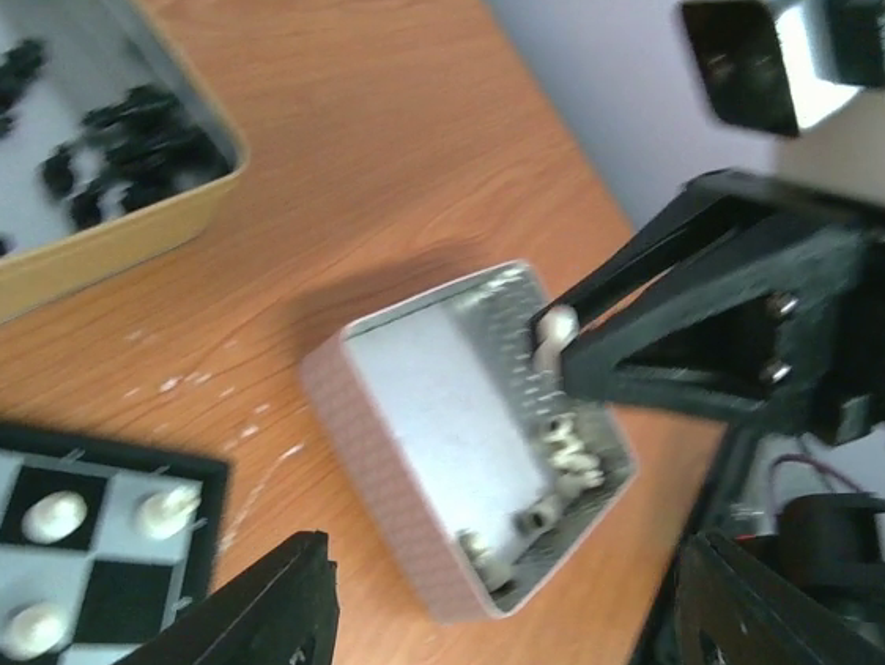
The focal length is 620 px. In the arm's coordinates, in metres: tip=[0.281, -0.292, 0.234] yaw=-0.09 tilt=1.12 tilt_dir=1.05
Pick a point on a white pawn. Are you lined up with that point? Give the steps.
White pawn: pixel (57, 514)
Spot straight below the gripper: (138, 647)
Error right in the image ≈ -0.045 m
Error up in the image ≈ 0.041 m
Image right, in the arm's axes = (cos(yaw), sin(yaw)) = (cos(-0.09), sin(-0.09)) = (0.996, -0.090)
Image up, in the arm's axes = (-sin(yaw), cos(yaw)) = (0.090, 0.996)
Move = error right × image right + error up × image up = -0.045 × (0.996, -0.090) + 0.041 × (0.090, 0.996) = (-0.041, 0.045) m
Goal = tip + move = (0.281, -0.292) + (-0.041, 0.045) = (0.240, -0.247) m
Distance to move = √((-0.041)² + 0.045²) = 0.061 m
Lined up (within 0.02 m)? 0.061 ≥ 0.02, so no
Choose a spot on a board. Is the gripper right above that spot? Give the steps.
Board: pixel (120, 582)
Spot straight below the gripper: (138, 647)
Error right in the image ≈ -0.016 m
Error up in the image ≈ 0.022 m
Image right, in the arm's axes = (cos(yaw), sin(yaw)) = (cos(-0.09), sin(-0.09)) = (0.996, -0.090)
Image up, in the arm's axes = (-sin(yaw), cos(yaw)) = (0.090, 0.996)
Move = error right × image right + error up × image up = -0.016 × (0.996, -0.090) + 0.022 × (0.090, 0.996) = (-0.014, 0.023) m
Goal = tip + move = (0.281, -0.292) + (-0.014, 0.023) = (0.267, -0.269) m
Distance to move = √((-0.014)² + 0.023²) = 0.027 m
Lined up (within 0.02 m)? 0.027 ≥ 0.02, so no
